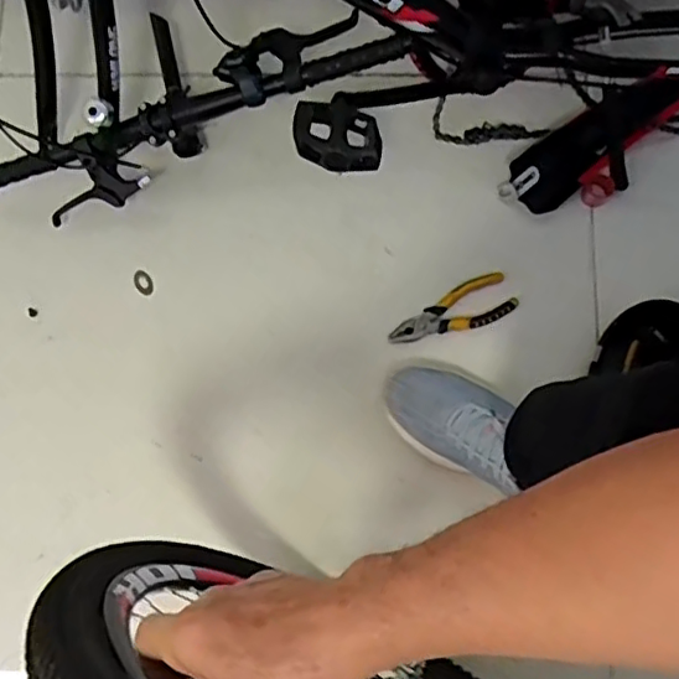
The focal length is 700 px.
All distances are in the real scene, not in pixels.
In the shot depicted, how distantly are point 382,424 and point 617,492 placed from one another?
0.556 m

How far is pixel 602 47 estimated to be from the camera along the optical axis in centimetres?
75.3

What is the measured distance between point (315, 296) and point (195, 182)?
21.0 centimetres

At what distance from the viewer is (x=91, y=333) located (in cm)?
85.8

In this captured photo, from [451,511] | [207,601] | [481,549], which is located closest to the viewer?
[481,549]

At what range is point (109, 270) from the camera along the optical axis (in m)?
0.866

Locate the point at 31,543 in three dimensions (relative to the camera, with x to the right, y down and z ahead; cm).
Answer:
(-36.0, 23.8, 81.3)

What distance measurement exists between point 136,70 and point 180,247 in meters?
0.225

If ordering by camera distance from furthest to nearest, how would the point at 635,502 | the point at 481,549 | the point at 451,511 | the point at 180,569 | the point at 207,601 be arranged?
1. the point at 451,511
2. the point at 180,569
3. the point at 207,601
4. the point at 481,549
5. the point at 635,502

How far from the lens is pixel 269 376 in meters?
0.844

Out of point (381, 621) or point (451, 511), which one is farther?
point (451, 511)

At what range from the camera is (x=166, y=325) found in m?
0.859

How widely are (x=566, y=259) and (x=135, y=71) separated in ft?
1.915

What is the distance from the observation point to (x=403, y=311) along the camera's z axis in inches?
33.81

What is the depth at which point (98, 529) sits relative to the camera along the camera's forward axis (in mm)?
811

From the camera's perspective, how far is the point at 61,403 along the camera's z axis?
0.844 m

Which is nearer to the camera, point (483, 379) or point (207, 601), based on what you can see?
point (207, 601)

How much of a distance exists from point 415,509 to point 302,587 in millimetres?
456

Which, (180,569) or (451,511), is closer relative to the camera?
(180,569)

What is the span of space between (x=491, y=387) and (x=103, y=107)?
54.2 cm

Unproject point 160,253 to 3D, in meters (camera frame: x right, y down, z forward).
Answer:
(-0.223, -0.107, 0.868)

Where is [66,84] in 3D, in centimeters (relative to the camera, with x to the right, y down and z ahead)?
(-33.8, -31.5, 86.2)

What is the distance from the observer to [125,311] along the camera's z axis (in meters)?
0.861
